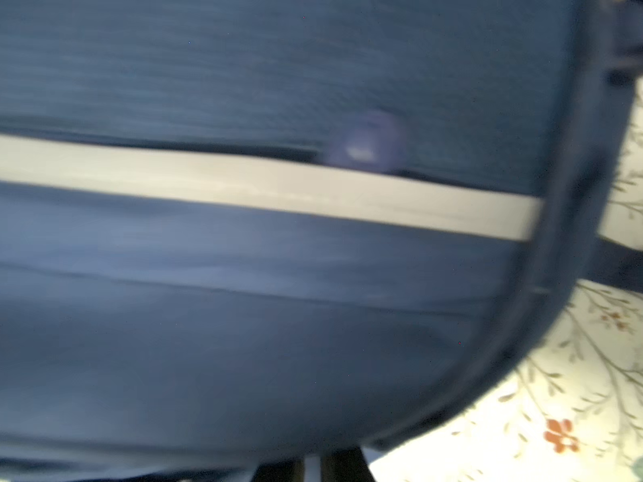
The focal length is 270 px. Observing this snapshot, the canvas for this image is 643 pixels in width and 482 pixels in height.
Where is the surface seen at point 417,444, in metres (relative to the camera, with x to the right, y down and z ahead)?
(0.056, 0.113, 0.163)

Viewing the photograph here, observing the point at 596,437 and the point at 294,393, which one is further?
the point at 596,437

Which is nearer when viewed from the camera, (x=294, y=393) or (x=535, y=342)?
(x=294, y=393)

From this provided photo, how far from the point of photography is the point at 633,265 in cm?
15.8

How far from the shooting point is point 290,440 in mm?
65

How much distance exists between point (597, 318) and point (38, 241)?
25.2 cm

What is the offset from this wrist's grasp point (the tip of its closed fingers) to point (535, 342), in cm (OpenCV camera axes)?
(12.6, 0.6, 6.4)

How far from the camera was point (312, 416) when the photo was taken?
11.4cm

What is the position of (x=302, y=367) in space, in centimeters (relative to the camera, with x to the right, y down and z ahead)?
(-0.8, 4.9, 11.3)

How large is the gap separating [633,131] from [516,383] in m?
0.149

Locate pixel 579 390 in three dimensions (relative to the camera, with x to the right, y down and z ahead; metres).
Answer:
(0.146, 0.079, 0.157)

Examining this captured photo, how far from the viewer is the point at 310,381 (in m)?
0.114

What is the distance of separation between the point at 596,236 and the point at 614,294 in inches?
1.25

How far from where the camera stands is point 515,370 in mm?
159

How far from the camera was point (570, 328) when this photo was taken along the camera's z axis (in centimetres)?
15.9

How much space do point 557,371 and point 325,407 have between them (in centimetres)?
14.0

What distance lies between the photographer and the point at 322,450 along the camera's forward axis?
0.105 m

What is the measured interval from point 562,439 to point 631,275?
0.312ft

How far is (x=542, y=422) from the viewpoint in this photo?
15.8 cm

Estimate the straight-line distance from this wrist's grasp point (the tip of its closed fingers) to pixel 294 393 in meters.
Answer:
0.021

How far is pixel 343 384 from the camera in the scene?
0.119 metres
